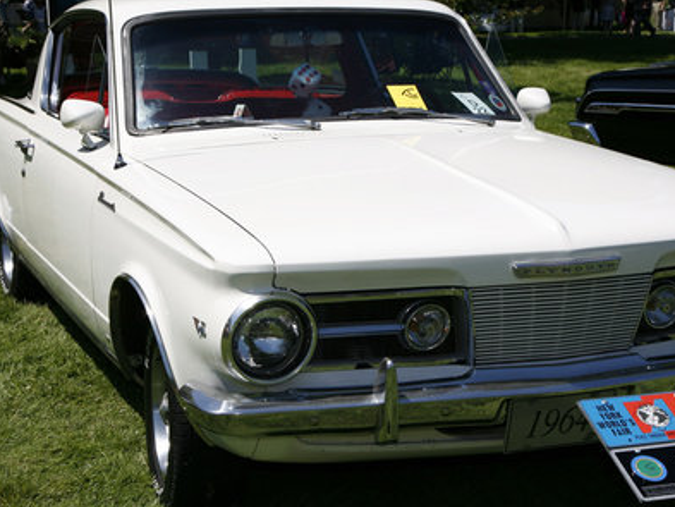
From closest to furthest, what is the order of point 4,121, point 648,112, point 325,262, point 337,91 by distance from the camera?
point 325,262, point 337,91, point 4,121, point 648,112

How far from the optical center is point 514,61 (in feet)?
67.3

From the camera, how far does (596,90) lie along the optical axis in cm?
798

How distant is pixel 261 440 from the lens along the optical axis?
2.75 meters

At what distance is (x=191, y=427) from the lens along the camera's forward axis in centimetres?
301

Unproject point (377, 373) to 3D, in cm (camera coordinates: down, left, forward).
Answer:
(32, -11, 281)

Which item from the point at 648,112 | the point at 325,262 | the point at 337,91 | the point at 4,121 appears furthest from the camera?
the point at 648,112

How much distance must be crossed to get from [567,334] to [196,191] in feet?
3.86

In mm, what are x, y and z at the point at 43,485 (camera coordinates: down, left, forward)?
(768, 972, 3523)

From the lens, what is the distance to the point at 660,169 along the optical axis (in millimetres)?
3758

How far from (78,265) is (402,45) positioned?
5.26ft

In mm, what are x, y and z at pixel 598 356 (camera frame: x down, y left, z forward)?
(294, -745, 2981)

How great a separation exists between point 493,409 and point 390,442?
0.29 metres

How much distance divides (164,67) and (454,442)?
1902mm

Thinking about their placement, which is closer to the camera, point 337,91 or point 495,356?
point 495,356

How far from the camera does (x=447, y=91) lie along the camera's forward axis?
14.3ft

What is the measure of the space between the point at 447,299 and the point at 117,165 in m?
1.35

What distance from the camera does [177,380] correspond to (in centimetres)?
288

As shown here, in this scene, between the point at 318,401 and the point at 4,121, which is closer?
the point at 318,401

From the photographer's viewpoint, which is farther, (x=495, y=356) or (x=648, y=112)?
(x=648, y=112)

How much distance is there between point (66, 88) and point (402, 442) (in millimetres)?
2764

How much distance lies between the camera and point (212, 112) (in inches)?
157

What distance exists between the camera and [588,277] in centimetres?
285
